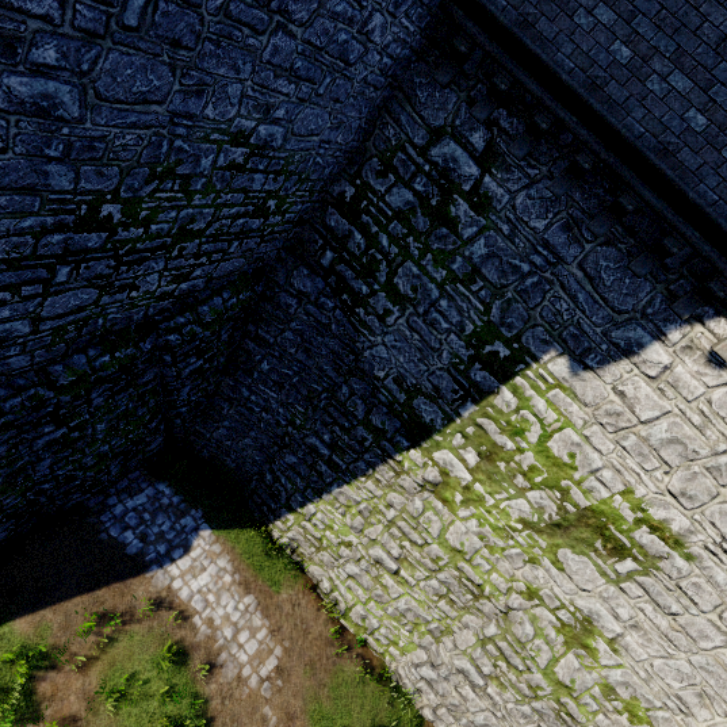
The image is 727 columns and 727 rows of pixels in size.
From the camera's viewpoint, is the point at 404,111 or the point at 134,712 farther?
the point at 134,712

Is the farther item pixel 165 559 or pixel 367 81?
pixel 165 559

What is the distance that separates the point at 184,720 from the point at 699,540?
11668 mm

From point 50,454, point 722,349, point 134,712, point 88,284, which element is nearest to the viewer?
point 88,284

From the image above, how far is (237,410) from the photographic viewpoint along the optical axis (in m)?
12.6

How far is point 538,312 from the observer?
891 centimetres

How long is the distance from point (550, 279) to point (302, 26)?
19.8ft

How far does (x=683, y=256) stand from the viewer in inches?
297

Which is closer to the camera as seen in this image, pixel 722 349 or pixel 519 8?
pixel 519 8

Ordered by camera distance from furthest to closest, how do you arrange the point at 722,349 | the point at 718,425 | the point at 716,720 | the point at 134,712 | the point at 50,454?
1. the point at 716,720
2. the point at 134,712
3. the point at 50,454
4. the point at 718,425
5. the point at 722,349

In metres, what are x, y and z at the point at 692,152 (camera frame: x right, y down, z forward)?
(4.94, -3.19, 6.65)

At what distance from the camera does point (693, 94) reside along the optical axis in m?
6.42

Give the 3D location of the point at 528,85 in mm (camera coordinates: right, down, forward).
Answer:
(2768, -4680, 7315)

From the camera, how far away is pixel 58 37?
3.74m

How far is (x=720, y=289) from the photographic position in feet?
23.5

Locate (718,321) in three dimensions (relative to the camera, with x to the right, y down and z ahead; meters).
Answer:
(6.07, -0.73, 7.64)

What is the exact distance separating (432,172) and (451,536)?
29.2 feet

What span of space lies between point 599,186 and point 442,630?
11.8 m

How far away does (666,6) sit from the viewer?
245 inches

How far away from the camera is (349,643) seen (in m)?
13.0

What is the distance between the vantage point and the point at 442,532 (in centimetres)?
1165

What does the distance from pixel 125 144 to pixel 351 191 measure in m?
5.55

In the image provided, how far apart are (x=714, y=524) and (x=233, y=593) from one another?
11.3m
